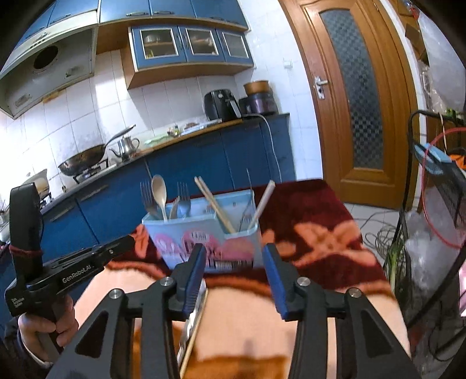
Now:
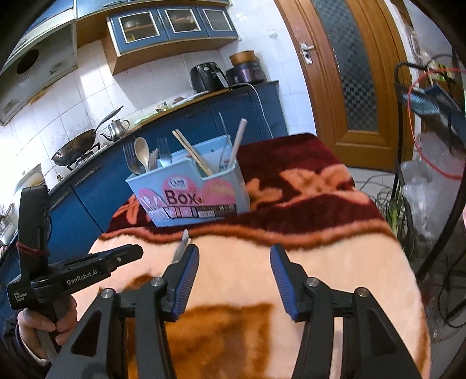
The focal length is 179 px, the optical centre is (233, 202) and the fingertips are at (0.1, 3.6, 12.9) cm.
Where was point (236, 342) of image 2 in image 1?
out of view
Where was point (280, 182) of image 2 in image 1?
[294, 237]
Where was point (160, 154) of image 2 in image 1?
[180, 200]
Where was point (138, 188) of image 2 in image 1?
[156, 232]
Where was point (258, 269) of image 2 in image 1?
[273, 324]
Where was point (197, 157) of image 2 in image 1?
[217, 209]
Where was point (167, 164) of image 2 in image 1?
[186, 212]
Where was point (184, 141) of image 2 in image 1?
[205, 190]
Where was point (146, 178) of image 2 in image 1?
[167, 226]
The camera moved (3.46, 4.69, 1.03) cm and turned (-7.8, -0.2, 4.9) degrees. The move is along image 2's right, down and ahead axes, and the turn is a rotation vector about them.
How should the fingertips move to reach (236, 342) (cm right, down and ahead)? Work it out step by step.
Same point in image 1: out of view, so can't triangulate
Depth by eye: about 12.1 cm
Right of the camera: about 0.3 cm
Down from the camera: about 12.2 cm
Offset = (right, down, depth) - fingertips = (0.3, 12.2, 12.1) - (0.1, 3.6, 12.9) = (0.2, 8.6, -0.8) cm
Between the fingers? no
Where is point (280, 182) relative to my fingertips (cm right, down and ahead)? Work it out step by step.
Same point in image 1: (294, 237)
Lens distortion: too large to triangulate
Depth by eye: about 30.7 cm
Right of the camera = (x - centre x) * depth / focal length = (280 - 233) * 30.7 / 179 = 8.1 cm
Down from the camera = (y - centre y) * depth / focal length = (182 - 202) * 30.7 / 179 = -3.4 cm
Offset = (right, down, depth) - fingertips = (8.1, -3.4, 30.7) - (0.1, 3.6, 12.9) = (8.0, -7.0, 17.8) cm
Between the fingers? no
